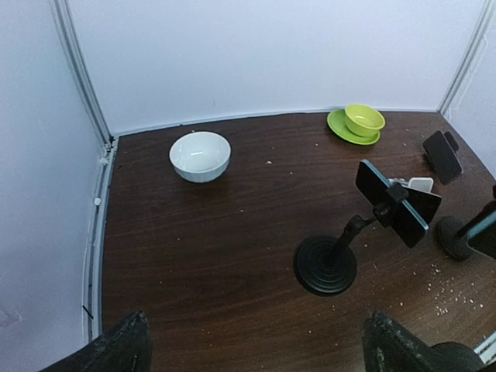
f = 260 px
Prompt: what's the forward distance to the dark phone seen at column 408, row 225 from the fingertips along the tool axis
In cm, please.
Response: Roughly 21.2 centimeters

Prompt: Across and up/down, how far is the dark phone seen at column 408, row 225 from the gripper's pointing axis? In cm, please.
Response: 21.0 centimeters right and 8.5 centimeters down

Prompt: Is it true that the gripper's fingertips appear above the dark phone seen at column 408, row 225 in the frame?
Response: No

